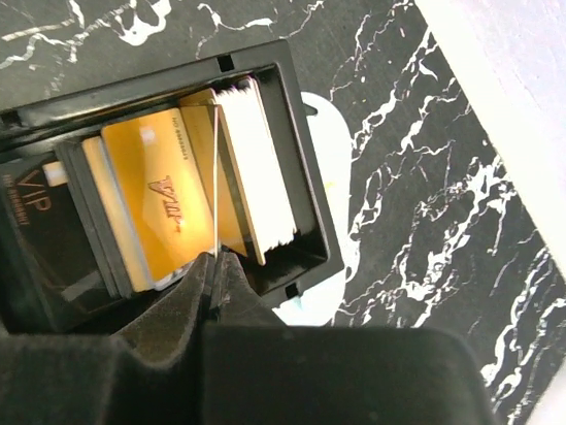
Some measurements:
[request] Is pixel (227, 36) nearer the camera than pixel (438, 248) is? Reply YES or NO.
[reply] YES
[request] Is pixel (278, 63) nearer the camera than pixel (460, 13) is? Reply YES or NO.
[reply] YES
[request] I want to know how far pixel (31, 39) is from the camera. In centimetres, please.
[reply] 21.5 centimeters
[request] How far back from the lens is pixel (218, 129), in centimetres?
[reply] 22.3 centimeters
[request] Let me know the depth of pixel (262, 278). In centimetres, please.
[reply] 22.8 centimeters
